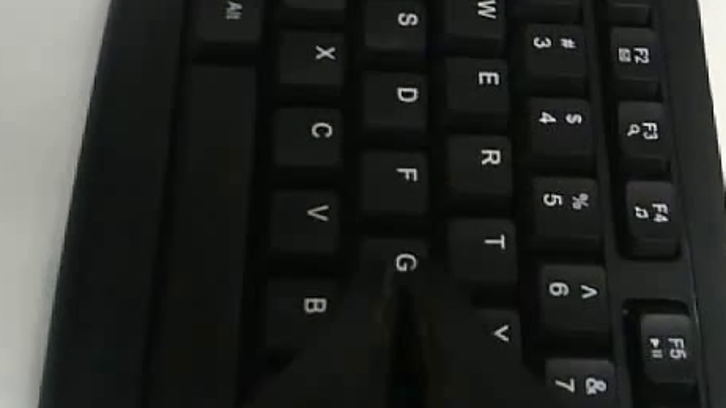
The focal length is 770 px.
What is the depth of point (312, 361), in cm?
8.4
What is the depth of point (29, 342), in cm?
16.6
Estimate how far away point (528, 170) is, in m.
0.173
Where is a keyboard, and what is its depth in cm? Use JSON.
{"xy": [402, 41], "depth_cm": 17.8}
